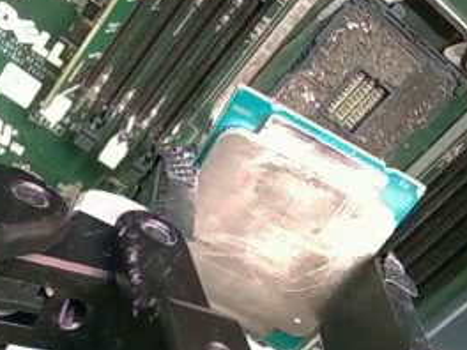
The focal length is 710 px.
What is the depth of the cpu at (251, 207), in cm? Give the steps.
Real span ≈ 3.9 cm
Endpoints: (197, 175), (352, 268)
Apparent span = √((352 − 197)² + (268 − 175)²) = 181 px
Depth = focal length × real span ÷ apparent span = 710 × 3.9 ÷ 181 = 15.3 cm
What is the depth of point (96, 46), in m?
0.211
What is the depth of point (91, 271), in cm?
10.7
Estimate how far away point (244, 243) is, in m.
0.146
